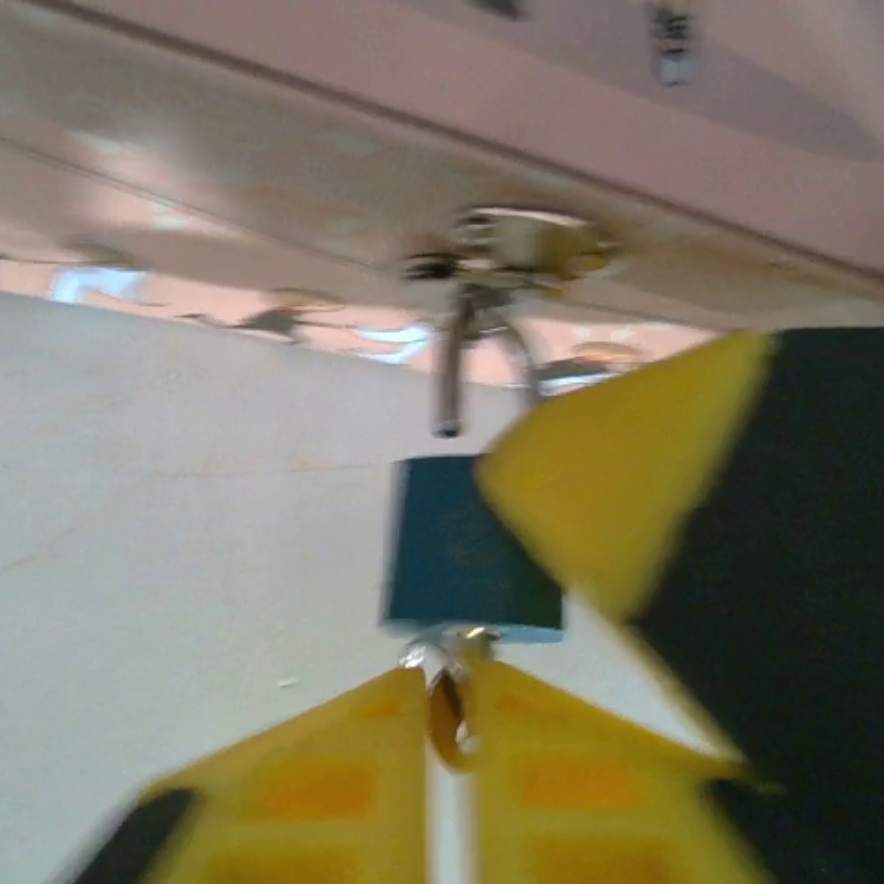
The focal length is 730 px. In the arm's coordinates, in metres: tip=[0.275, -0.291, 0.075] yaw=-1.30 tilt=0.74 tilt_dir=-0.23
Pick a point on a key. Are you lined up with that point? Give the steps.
Key: at (446, 699)
Going straight down, the gripper lands at: (328, 661)
Gap right in the image: about -0.005 m (measured parallel to the ground, though from here the point appears right of the landing spot)
Gap up in the image: about 0.002 m
Image right, in the arm's axes = (cos(yaw), sin(yaw)) = (cos(-1.30), sin(-1.30)) = (0.267, -0.964)
Image up, in the arm's axes = (-sin(yaw), cos(yaw)) = (0.964, 0.267)
Move = gap right * image right + gap up * image up = -0.005 * (0.267, -0.964) + 0.002 * (0.964, 0.267) = (0.001, 0.005) m
New position = tip + move = (0.275, -0.291) + (0.001, 0.005) = (0.276, -0.286) m
Distance to move = sqrt(0.001^2 + 0.005^2) = 0.005 m
Lined up (within 0.02 m)? 0.005 < 0.02, so yes
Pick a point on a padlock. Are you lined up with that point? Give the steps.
Padlock: at (468, 569)
Going straight down, the gripper lands at: (328, 661)
Gap right in the image: about 0.001 m
Gap up in the image: about 0.017 m
Image right, in the arm's axes = (cos(yaw), sin(yaw)) = (cos(-1.30), sin(-1.30)) = (0.267, -0.964)
Image up, in the arm's axes = (-sin(yaw), cos(yaw)) = (0.964, 0.267)
Move = gap right * image right + gap up * image up = 0.001 * (0.267, -0.964) + 0.017 * (0.964, 0.267) = (0.017, 0.004) m
New position = tip + move = (0.275, -0.291) + (0.017, 0.004) = (0.292, -0.287) m
Distance to move = sqrt(0.017^2 + 0.004^2) = 0.017 m
Lined up (within 0.02 m)? 0.017 < 0.02, so yes
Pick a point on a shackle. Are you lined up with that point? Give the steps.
Shackle: at (448, 374)
Going straight down, the gripper lands at: (328, 661)
Gap right in the image: about 0.002 m
Gap up in the image: about 0.044 m
Image right, in the arm's axes = (cos(yaw), sin(yaw)) = (cos(-1.30), sin(-1.30)) = (0.267, -0.964)
Image up, in the arm's axes = (-sin(yaw), cos(yaw)) = (0.964, 0.267)
Move = gap right * image right + gap up * image up = 0.002 * (0.267, -0.964) + 0.044 * (0.964, 0.267) = (0.043, 0.010) m
New position = tip + move = (0.275, -0.291) + (0.043, 0.010) = (0.318, -0.281) m
Distance to move = sqrt(0.043^2 + 0.010^2) = 0.044 m
Lined up (within 0.02 m)? 0.044 >= 0.02, so no
